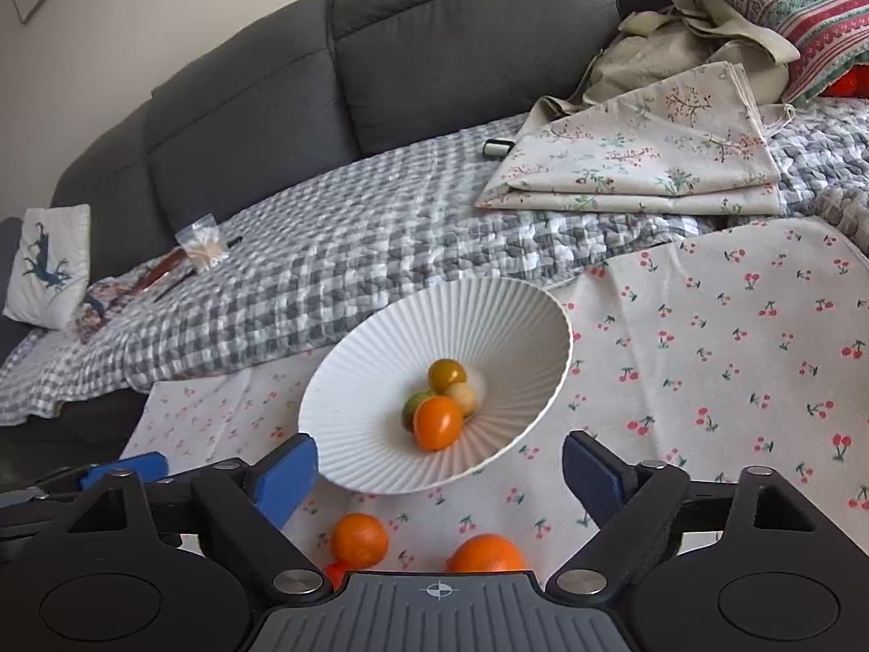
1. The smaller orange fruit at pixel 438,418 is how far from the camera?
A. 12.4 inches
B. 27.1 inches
A
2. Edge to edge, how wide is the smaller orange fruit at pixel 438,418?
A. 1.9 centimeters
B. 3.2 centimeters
B
